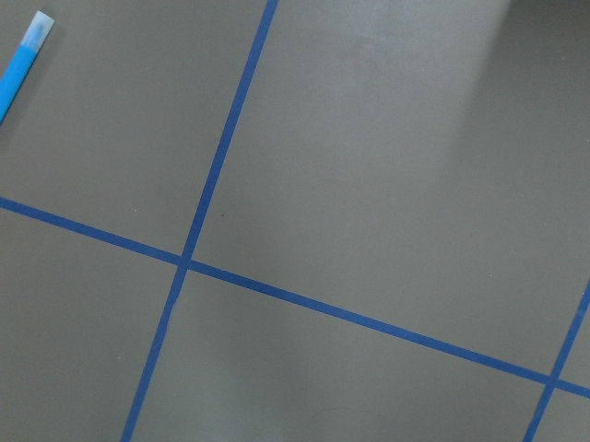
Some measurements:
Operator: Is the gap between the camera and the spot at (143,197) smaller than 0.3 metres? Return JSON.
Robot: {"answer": false}
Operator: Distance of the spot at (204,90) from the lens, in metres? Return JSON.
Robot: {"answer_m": 0.408}
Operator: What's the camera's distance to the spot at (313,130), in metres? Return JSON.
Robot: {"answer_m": 0.414}
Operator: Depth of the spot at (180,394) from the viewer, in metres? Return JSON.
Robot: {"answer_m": 0.436}
